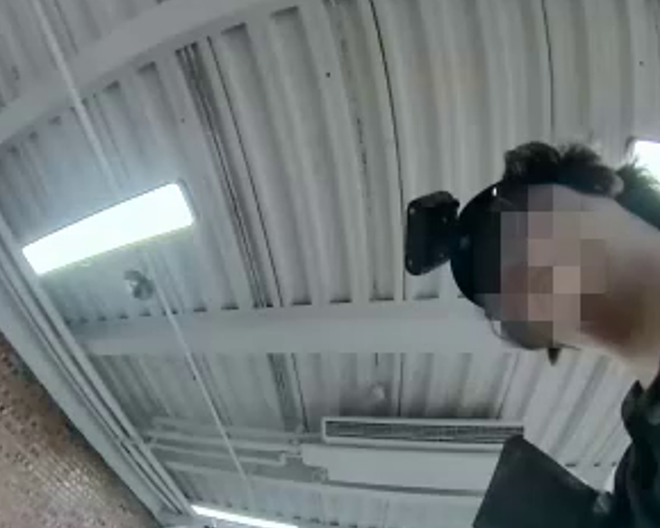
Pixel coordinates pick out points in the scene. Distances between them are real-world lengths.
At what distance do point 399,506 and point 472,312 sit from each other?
2257 millimetres

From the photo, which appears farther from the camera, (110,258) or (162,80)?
(110,258)

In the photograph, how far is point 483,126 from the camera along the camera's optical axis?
165.9 cm

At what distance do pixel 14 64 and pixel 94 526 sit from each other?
3983 millimetres

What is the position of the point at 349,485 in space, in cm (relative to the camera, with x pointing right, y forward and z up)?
(28.8, 273.0, -191.3)

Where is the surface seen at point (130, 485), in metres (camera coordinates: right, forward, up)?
(-2.007, 2.720, -2.372)

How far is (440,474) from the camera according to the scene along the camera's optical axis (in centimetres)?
235.2

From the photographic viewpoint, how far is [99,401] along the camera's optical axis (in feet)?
7.40

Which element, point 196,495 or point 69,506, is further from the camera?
point 196,495

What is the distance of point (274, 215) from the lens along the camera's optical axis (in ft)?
6.29

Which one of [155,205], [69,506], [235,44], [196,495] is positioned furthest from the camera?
[196,495]

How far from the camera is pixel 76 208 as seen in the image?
193.5 cm

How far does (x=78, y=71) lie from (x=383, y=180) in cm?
160.0

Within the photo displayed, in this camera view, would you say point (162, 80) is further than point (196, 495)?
No

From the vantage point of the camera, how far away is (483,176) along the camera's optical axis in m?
1.76

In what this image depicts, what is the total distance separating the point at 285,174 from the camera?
5.976 feet

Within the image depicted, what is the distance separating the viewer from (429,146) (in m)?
1.72

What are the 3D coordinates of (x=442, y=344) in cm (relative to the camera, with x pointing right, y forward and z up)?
(62.4, 192.0, -41.5)

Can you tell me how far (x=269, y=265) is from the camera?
206.5cm

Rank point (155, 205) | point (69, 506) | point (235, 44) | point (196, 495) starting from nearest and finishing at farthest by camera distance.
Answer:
1. point (155, 205)
2. point (235, 44)
3. point (69, 506)
4. point (196, 495)

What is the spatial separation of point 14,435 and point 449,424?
10.788 ft

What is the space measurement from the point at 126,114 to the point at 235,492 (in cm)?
365.8

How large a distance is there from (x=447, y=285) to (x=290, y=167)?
3.455 ft
